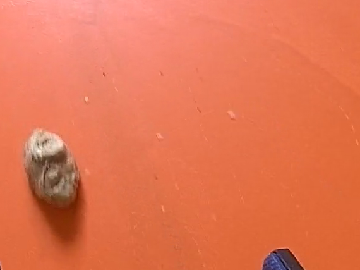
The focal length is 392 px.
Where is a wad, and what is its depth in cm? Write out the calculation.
Pixel: (52, 169)
Edge pixels: (38, 128), (62, 207)
Apparent size = sqrt((62 - 38)^2 + (207 - 128)^2) = 83 px
Real size: about 3.8 cm
Depth = focal length * real size / apparent size = 392 * 3.8 / 83 = 17.9 cm
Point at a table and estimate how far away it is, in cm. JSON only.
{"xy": [265, 86], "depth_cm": 19.9}
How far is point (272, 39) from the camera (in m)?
0.208
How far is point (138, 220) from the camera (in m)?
0.179
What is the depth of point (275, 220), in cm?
17.4
